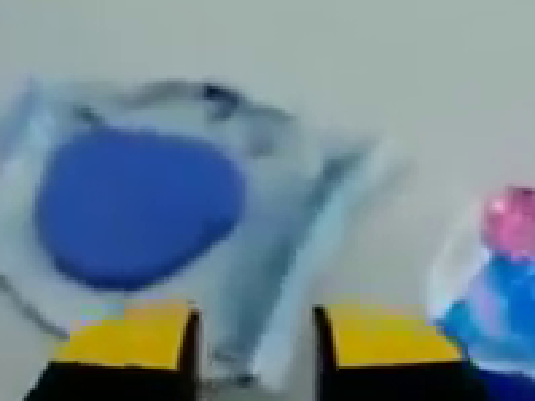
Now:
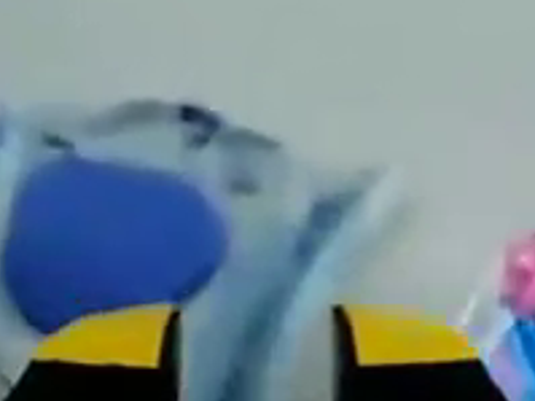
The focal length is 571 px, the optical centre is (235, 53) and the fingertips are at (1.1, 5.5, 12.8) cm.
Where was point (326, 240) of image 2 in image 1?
[334, 193]
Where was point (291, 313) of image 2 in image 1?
[304, 252]
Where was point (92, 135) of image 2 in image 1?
[121, 109]
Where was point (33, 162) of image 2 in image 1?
[65, 134]
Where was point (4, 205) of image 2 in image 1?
[36, 170]
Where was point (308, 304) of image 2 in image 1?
[318, 245]
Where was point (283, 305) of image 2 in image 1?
[297, 246]
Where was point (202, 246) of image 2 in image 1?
[222, 201]
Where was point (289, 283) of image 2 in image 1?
[301, 229]
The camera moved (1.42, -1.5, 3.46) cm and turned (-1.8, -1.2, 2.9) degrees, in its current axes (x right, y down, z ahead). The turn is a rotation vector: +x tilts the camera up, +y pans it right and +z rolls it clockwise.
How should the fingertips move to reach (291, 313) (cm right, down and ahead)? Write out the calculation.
Match in image 1: (304, 252)
Lens distortion: too large to triangulate
Depth by eye ≈ 13.6 cm
Right of the camera ≈ 1.4 cm
Down from the camera ≈ 6.7 cm
Offset = (right, down, depth) - fingertips = (1.4, 6.7, 13.6) - (1.1, 5.5, 12.8) = (0.3, 1.2, 0.8) cm
Between the fingers? maybe
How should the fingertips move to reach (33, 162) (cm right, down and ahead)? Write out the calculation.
Match in image 1: (65, 134)
Lens distortion: too large to triangulate
Depth by eye ≈ 25.5 cm
Right of the camera ≈ -9.6 cm
Down from the camera ≈ 5.2 cm
Offset = (right, down, depth) - fingertips = (-9.6, 5.2, 25.5) - (1.1, 5.5, 12.8) = (-10.7, -0.3, 12.7) cm
Between the fingers? no
